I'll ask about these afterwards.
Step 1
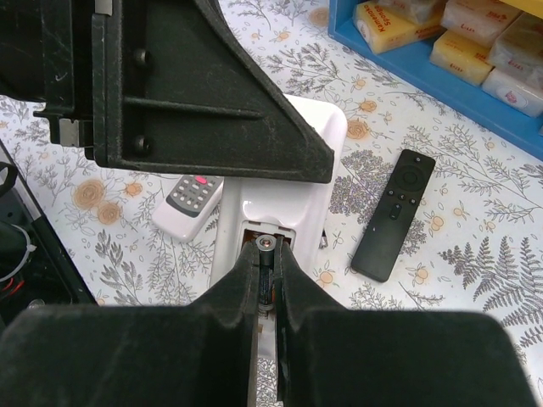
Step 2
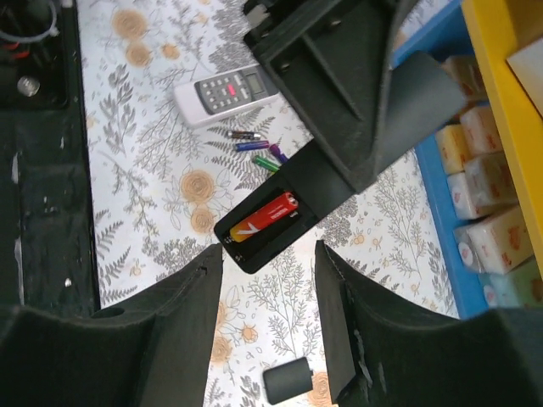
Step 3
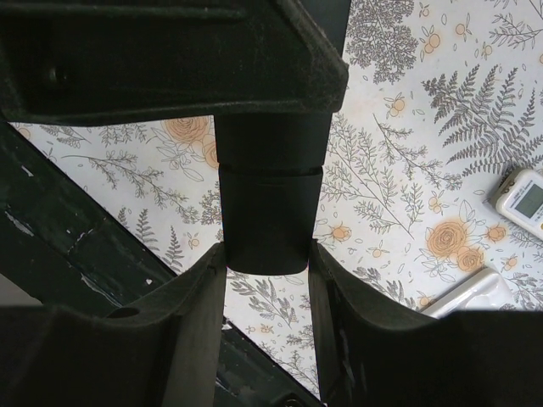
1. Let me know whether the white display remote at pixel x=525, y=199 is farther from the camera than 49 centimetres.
No.
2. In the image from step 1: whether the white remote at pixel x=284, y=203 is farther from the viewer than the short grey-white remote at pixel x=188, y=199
No.
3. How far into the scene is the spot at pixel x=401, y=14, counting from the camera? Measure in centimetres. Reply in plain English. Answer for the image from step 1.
Somewhere near 40.7 centimetres.
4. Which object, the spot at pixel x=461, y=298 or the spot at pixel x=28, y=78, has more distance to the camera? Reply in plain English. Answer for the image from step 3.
The spot at pixel x=461, y=298 is more distant.
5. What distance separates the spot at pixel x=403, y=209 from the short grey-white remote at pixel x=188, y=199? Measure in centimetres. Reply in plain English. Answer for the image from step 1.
About 22.8 centimetres, straight-line.
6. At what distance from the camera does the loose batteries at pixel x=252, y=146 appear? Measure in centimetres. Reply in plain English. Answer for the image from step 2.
That's 41.8 centimetres.
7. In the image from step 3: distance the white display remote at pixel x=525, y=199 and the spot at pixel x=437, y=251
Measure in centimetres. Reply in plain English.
About 9.5 centimetres apart.
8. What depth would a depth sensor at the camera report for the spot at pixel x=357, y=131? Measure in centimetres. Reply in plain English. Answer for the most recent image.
Roughly 30.8 centimetres from the viewpoint.
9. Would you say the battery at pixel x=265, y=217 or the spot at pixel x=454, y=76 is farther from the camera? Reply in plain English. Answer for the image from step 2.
The spot at pixel x=454, y=76, by depth.
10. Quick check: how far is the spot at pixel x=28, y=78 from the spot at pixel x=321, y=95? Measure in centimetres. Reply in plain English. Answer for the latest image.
About 6.9 centimetres, straight-line.
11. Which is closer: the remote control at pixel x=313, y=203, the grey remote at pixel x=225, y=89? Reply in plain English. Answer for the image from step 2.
The remote control, it seems.
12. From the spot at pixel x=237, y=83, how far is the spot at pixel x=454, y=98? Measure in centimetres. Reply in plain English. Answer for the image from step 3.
They're about 29.1 centimetres apart.
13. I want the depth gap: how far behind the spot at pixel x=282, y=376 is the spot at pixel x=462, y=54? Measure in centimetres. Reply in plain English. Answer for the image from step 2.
12.4 centimetres farther.
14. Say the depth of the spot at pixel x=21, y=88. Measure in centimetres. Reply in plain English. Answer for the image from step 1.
Around 13.2 centimetres.
